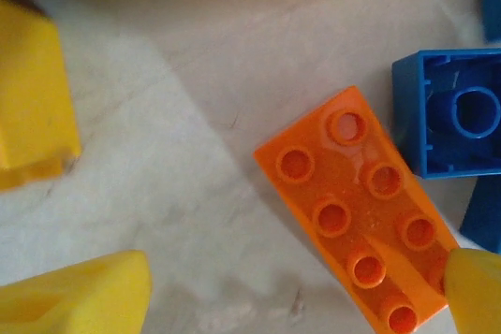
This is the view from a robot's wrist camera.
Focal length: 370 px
Q1. If objects were handed over in order from the top of the image to the bottom, which of the orange brick located at column 342, row 178 or the blue brick located at column 437, row 123 would be handed over first?
A1. The blue brick

Q2. If the orange brick located at column 342, row 178 is pushed straight away from the blue brick located at column 437, row 123, which way does the orange brick located at column 342, row 178 slide in the image, left or right?
A2. Left

Q3. Would a robot be mistaken if it reported that the orange brick located at column 342, row 178 appears left of the blue brick located at column 437, row 123 in the camera image?
A3. No

Q4. With a gradient filter shading the lower part of the frame, which of the orange brick located at column 342, row 178 or the blue brick located at column 437, row 123 receives heavier shading?
A4. The orange brick

